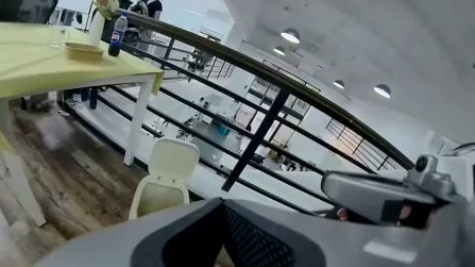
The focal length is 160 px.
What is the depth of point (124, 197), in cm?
88.6
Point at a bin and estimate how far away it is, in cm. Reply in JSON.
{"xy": [154, 195], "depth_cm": 70.5}
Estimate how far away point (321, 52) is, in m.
4.964
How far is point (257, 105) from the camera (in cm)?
93.8
